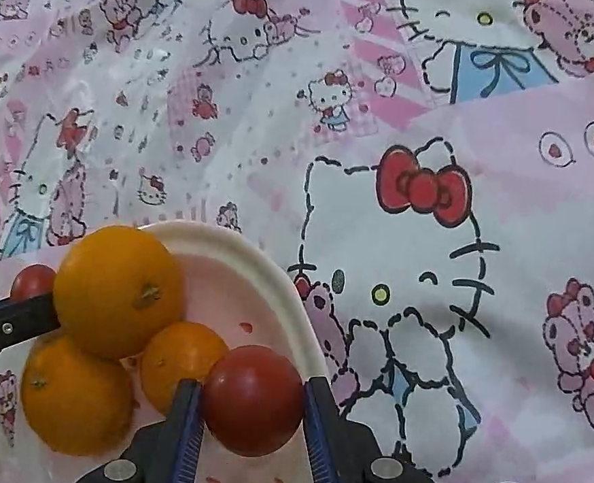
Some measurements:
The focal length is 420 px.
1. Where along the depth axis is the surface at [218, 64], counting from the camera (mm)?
The estimated depth of the surface at [218, 64] from the camera is 236 mm.
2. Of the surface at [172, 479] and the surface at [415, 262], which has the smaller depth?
Of the surface at [172, 479] and the surface at [415, 262], the lower depth value goes to the surface at [172, 479].
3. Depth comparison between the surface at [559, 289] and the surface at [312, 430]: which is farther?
For the surface at [559, 289] versus the surface at [312, 430], the deeper object is the surface at [559, 289].
